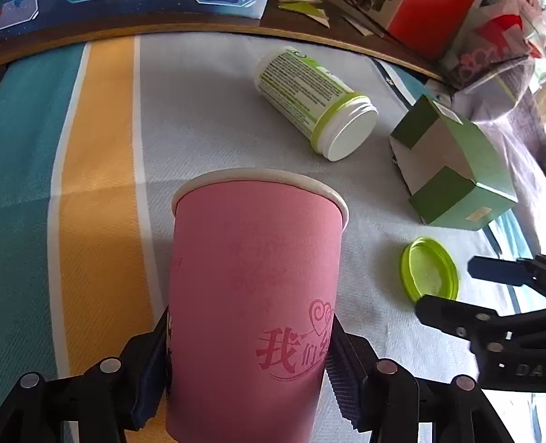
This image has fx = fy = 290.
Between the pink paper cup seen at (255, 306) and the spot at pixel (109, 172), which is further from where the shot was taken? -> the spot at pixel (109, 172)
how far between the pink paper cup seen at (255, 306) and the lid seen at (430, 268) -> 16.7 cm
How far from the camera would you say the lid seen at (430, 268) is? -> 18.8 cm
